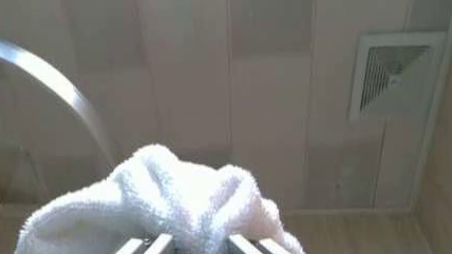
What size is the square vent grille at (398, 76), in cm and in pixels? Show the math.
Physical size ~ 28.4 cm
Endpoints: (355, 75), (434, 77)
Size in pixels = sqrt((434 - 355)**2 + (77 - 75)**2) = 79 px
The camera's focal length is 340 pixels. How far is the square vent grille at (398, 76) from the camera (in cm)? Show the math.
Distance = focal length * physical size / size in pixels = 340 * 28.4 / 79 = 122.2 cm
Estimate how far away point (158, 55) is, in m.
1.373
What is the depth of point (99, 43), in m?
1.377
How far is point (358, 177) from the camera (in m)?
1.504
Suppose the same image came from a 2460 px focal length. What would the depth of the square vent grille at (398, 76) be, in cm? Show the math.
Distance = focal length * physical size / size in pixels = 2460 * 28.4 / 79 = 884.4 cm
